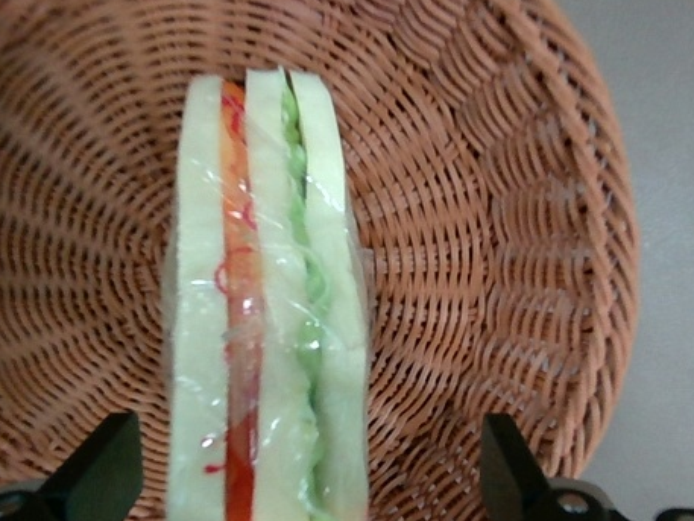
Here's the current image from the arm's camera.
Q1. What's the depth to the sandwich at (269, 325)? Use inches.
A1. 6.1 inches.

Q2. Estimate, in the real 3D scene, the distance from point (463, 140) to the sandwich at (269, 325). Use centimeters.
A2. 11.3 centimeters.

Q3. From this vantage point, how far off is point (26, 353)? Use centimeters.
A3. 25.2 centimeters.

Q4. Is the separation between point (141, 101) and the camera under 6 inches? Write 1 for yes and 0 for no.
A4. 0

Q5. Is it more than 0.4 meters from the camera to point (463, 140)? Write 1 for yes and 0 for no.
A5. 0

